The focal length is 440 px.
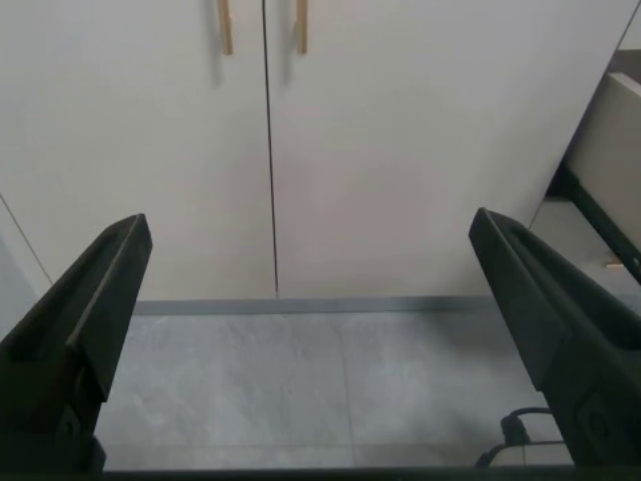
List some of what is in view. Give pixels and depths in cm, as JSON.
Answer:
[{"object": "cabinet doors", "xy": [270, 134], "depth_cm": 56.7}]

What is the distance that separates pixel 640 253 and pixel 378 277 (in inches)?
14.67

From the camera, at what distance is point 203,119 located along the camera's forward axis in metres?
0.543

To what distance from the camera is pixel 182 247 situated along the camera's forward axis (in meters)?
0.688

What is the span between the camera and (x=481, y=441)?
0.725 metres

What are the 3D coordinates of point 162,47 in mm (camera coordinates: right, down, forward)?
(-181, -222, 478)

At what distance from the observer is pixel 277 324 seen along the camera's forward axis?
2.872 ft

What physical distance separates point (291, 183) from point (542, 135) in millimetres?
347

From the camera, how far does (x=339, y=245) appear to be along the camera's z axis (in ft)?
2.347

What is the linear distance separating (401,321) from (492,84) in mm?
501

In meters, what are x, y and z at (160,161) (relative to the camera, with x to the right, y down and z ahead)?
(-0.220, -0.109, 0.575)

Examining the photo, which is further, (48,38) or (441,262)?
(441,262)

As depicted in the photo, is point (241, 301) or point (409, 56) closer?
point (409, 56)

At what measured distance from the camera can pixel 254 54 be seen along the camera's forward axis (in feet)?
1.624

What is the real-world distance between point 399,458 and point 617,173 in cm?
51.4

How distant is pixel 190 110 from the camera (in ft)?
1.747

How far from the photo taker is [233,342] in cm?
83.7

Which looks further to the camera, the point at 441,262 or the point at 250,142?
the point at 441,262
